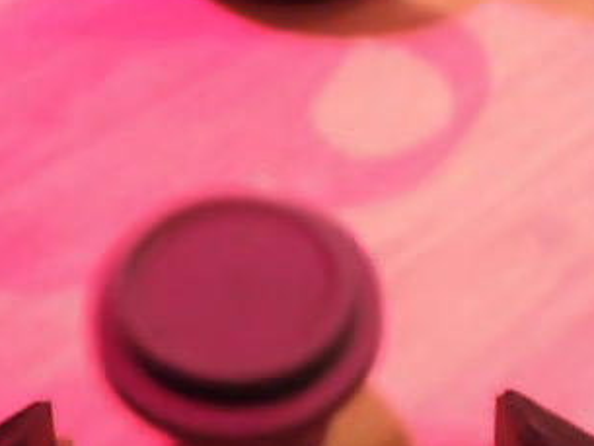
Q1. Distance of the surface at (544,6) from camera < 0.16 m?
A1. No

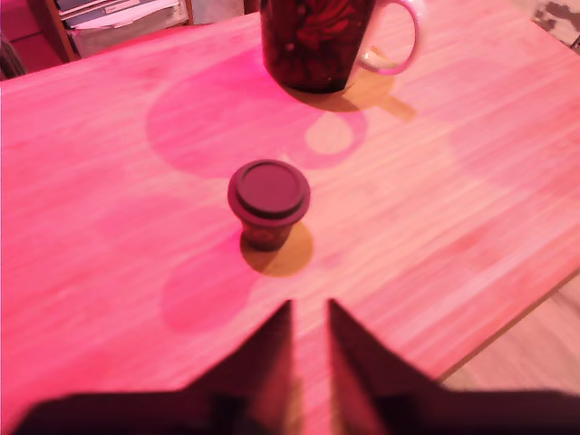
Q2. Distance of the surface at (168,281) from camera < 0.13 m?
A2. No

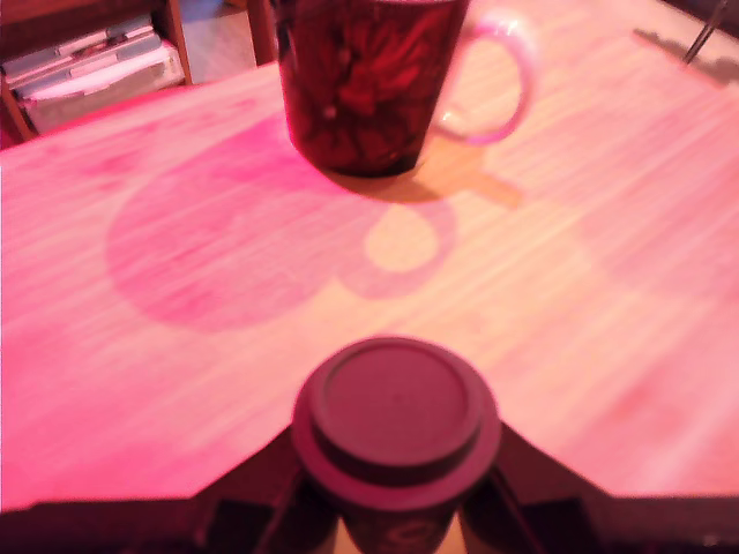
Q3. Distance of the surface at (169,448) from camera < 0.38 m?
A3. Yes

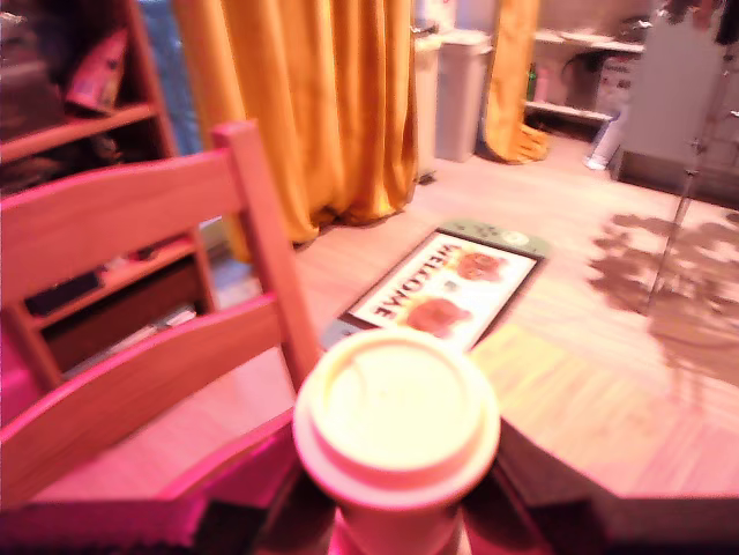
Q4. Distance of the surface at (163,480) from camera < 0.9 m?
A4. No

